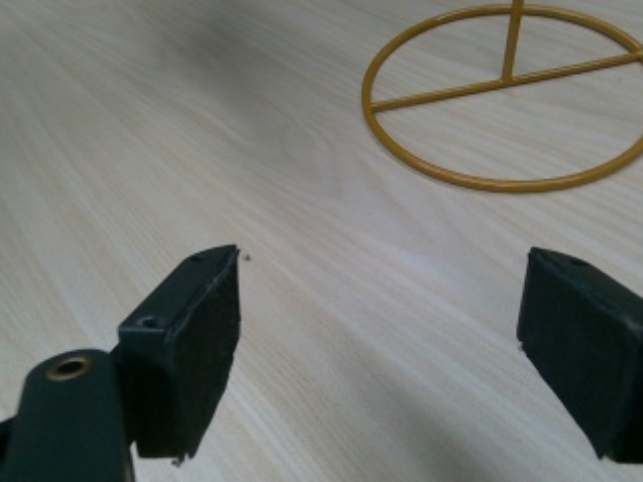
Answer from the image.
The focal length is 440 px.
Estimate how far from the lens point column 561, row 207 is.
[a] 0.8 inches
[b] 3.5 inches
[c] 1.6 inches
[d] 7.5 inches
d
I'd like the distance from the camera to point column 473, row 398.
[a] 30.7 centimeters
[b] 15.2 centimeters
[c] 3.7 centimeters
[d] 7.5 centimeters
b
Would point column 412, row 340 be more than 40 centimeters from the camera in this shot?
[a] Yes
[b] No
b
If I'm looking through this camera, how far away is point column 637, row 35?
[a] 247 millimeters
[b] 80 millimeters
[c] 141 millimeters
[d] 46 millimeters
a
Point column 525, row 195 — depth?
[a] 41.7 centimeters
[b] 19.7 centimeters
b
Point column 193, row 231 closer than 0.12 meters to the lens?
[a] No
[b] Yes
a
